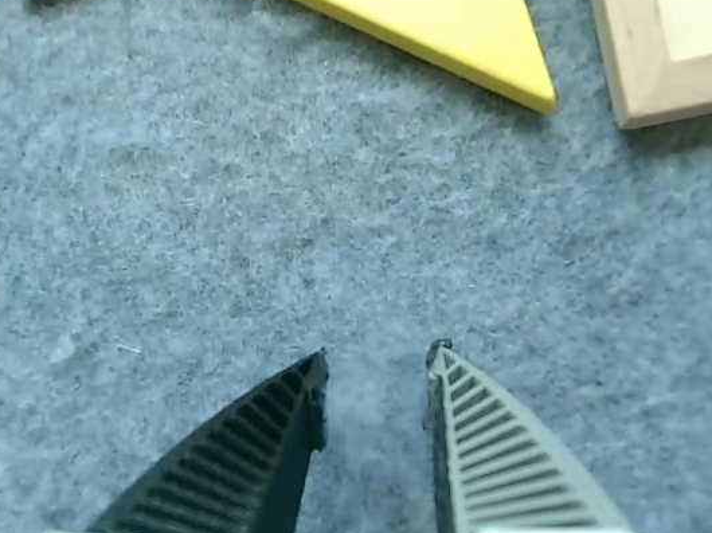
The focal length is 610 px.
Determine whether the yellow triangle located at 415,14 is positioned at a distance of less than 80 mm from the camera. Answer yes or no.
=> no
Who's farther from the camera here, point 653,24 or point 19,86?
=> Point 19,86.
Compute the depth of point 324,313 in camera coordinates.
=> Looks like 135 mm.
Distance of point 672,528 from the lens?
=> Estimated at 120 mm.
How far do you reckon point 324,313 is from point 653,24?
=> About 87 mm apart.
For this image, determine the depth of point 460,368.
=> Maybe 115 mm.
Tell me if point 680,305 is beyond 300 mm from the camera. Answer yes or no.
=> no
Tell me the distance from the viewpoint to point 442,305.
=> Somewhere near 131 mm.
